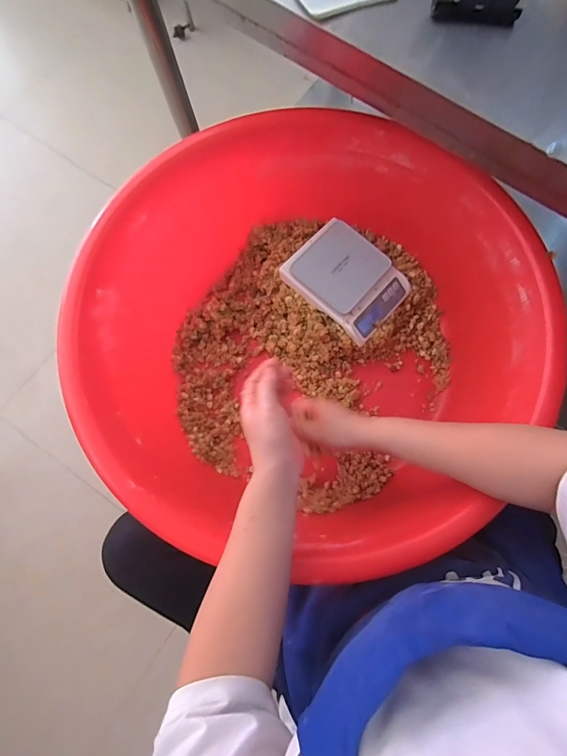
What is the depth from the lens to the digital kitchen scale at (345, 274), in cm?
60.6
